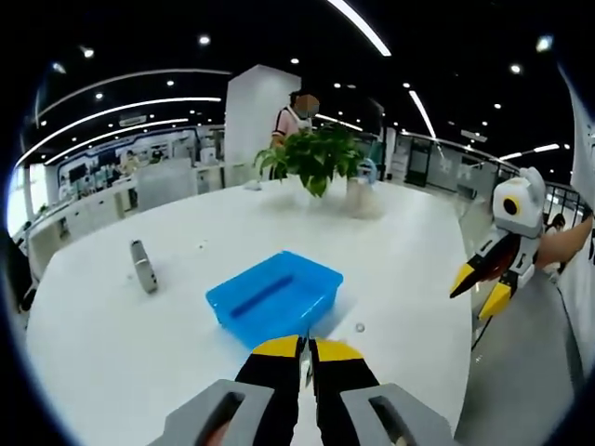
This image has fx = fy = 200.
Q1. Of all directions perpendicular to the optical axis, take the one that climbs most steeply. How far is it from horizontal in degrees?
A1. 68°

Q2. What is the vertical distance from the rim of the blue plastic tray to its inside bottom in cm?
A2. 5.0 centimeters

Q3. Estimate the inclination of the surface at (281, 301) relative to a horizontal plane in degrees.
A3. 1°

